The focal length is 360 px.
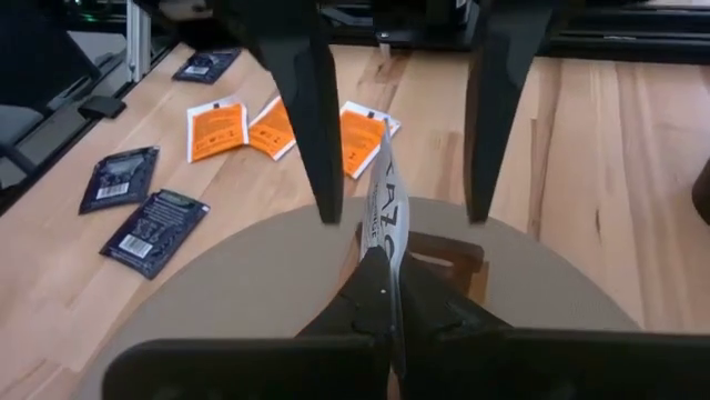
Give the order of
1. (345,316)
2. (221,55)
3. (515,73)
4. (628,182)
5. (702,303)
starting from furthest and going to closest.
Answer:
(221,55)
(628,182)
(702,303)
(515,73)
(345,316)

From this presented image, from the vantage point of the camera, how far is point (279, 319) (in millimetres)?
249

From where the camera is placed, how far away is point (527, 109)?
339 mm

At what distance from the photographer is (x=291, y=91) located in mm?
107

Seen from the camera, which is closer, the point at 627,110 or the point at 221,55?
the point at 627,110

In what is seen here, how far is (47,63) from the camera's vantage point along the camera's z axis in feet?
6.214

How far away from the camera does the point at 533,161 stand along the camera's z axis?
0.991 feet

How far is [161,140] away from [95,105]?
122 mm

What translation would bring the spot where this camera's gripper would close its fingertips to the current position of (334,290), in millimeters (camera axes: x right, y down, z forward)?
(-23, 44, 147)

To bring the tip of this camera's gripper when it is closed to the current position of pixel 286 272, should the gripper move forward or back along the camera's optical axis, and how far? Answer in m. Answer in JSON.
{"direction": "forward", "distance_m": 0.160}

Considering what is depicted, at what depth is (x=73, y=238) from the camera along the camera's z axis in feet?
1.050

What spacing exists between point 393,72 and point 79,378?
15.21 inches

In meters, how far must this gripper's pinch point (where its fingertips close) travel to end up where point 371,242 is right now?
0.011

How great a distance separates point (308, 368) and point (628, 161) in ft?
1.134

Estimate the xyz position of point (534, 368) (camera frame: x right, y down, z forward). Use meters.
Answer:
(0.018, 0.017, 0.036)

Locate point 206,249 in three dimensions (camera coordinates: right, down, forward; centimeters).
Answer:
(-11.8, 3.8, 29.4)

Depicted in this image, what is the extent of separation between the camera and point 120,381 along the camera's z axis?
36 mm

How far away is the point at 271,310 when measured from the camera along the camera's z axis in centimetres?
25.3

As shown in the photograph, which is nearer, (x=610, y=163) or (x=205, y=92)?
(x=610, y=163)

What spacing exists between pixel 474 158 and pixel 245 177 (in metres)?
0.269

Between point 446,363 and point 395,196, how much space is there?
0.058 meters

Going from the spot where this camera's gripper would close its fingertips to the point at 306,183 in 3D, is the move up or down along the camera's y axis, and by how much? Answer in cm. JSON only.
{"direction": "up", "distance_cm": 3.5}

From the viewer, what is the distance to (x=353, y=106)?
375mm

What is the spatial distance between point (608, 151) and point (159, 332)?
0.379 metres

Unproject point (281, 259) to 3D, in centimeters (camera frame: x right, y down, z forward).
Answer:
(-5.4, 4.4, 27.7)

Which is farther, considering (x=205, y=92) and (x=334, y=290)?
(x=205, y=92)

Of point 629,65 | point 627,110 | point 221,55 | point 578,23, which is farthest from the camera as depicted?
point 221,55
